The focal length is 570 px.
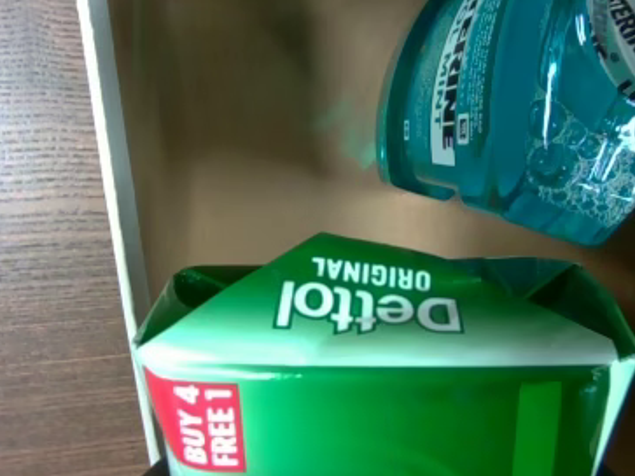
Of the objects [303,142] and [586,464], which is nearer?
[586,464]

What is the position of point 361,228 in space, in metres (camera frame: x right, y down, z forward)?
(0.018, -0.004, 0.224)

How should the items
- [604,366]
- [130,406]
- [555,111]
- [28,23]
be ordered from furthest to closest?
[130,406] > [28,23] > [555,111] > [604,366]

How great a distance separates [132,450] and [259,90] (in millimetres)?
149

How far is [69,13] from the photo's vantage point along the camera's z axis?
0.680 feet

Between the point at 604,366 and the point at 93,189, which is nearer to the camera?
the point at 604,366

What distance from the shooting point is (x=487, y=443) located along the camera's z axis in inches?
2.38

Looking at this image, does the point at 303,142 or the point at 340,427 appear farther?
the point at 303,142

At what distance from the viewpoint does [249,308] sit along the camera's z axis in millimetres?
67

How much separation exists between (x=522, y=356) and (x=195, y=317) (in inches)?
1.44

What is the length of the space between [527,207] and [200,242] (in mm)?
148

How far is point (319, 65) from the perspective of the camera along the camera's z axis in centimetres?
21.4

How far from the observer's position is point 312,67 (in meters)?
0.214

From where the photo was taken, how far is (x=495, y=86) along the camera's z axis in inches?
3.85

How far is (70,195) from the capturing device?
216 millimetres

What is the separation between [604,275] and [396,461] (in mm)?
206

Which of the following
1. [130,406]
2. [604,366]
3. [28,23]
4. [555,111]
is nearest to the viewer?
[604,366]

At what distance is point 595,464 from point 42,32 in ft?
0.707

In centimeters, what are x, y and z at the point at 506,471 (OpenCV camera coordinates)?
(2.1, 2.6, 6.1)

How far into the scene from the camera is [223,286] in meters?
0.077

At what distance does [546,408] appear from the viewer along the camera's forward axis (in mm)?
58

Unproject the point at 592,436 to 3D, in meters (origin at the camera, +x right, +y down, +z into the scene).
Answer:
(0.030, 0.022, 0.059)

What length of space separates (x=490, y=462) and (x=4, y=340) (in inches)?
8.26
